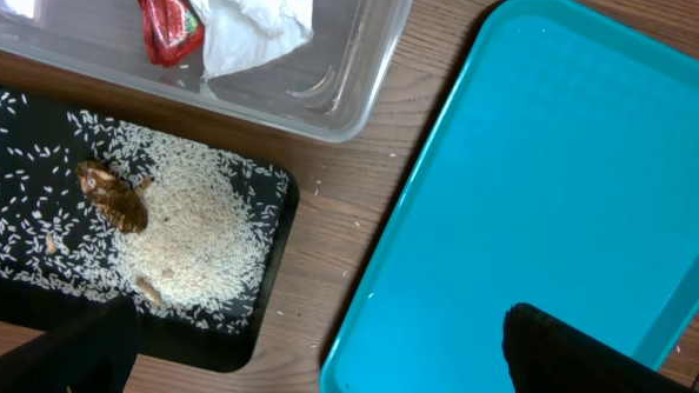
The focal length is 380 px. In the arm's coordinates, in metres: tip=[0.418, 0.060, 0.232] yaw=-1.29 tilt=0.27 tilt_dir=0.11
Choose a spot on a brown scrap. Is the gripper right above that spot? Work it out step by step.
Brown scrap: pixel (117, 200)
Spot straight below the gripper: (309, 169)
Gap right in the picture ≈ -0.153 m
Gap up in the picture ≈ -0.023 m
Picture right, in the arm's axes = (cos(yaw), sin(yaw)) = (cos(-1.29), sin(-1.29)) = (0.277, -0.961)
Picture up, in the arm's axes = (-sin(yaw), cos(yaw)) = (0.961, 0.277)
Move = gap right × picture right + gap up × picture up = -0.153 × (0.277, -0.961) + (-0.023) × (0.961, 0.277) = (-0.064, 0.141) m
Target = tip + move = (0.418, 0.060) + (-0.064, 0.141) = (0.354, 0.201) m
Length of the move = √((-0.064)² + 0.141²) = 0.155 m
Lined up (within 0.02 m)? 0.155 ≥ 0.02, so no
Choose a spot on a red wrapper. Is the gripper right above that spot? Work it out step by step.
Red wrapper: pixel (174, 30)
Spot straight below the gripper: (309, 169)
Gap right in the picture ≈ -0.098 m
Gap up in the picture ≈ 0.106 m
Picture right, in the arm's axes = (cos(yaw), sin(yaw)) = (cos(-1.29), sin(-1.29)) = (0.277, -0.961)
Picture up, in the arm's axes = (-sin(yaw), cos(yaw)) = (0.961, 0.277)
Move = gap right × picture right + gap up × picture up = -0.098 × (0.277, -0.961) + 0.106 × (0.961, 0.277) = (0.075, 0.124) m
Target = tip + move = (0.418, 0.060) + (0.075, 0.124) = (0.493, 0.184) m
Length of the move = √(0.075² + 0.124²) = 0.145 m
Lined up (within 0.02 m)? 0.145 ≥ 0.02, so no
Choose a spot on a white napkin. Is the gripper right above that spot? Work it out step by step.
White napkin: pixel (250, 2)
Spot straight below the gripper: (309, 169)
Gap right in the picture ≈ -0.042 m
Gap up in the picture ≈ 0.122 m
Picture right, in the arm's axes = (cos(yaw), sin(yaw)) = (cos(-1.29), sin(-1.29)) = (0.277, -0.961)
Picture up, in the arm's axes = (-sin(yaw), cos(yaw)) = (0.961, 0.277)
Move = gap right × picture right + gap up × picture up = -0.042 × (0.277, -0.961) + 0.122 × (0.961, 0.277) = (0.106, 0.074) m
Target = tip + move = (0.418, 0.060) + (0.106, 0.074) = (0.524, 0.134) m
Length of the move = √(0.106² + 0.074²) = 0.129 m
Lined up (within 0.02 m)? 0.129 ≥ 0.02, so no
